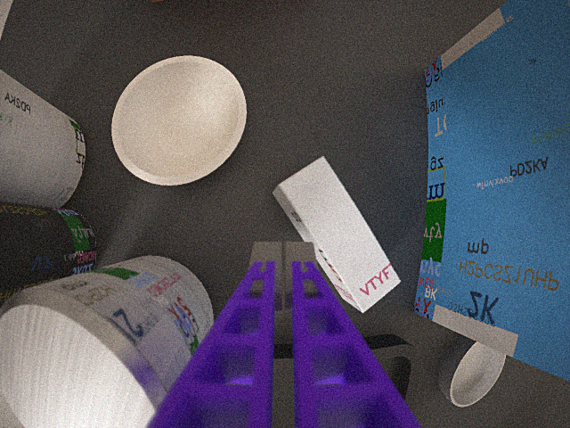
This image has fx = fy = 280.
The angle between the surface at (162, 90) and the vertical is 36 degrees.
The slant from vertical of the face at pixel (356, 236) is 90 degrees.
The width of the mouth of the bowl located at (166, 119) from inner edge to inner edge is 7.2 cm.
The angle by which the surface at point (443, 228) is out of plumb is 0 degrees.
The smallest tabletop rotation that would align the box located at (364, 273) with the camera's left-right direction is 56 degrees.
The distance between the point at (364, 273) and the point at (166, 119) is 15.3 cm.
